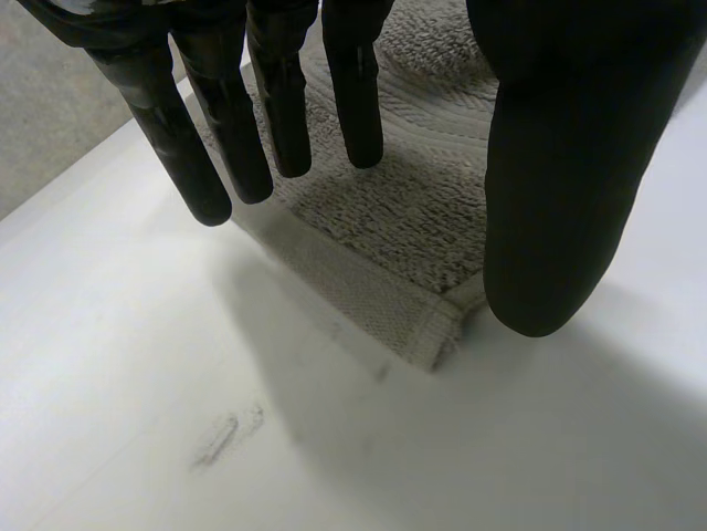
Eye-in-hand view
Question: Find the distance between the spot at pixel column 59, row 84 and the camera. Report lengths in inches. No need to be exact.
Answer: 21 inches

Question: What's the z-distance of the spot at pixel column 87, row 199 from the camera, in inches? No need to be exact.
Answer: 19 inches

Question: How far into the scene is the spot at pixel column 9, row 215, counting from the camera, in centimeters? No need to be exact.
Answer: 55 centimeters

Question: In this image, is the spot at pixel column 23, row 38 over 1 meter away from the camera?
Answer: nope

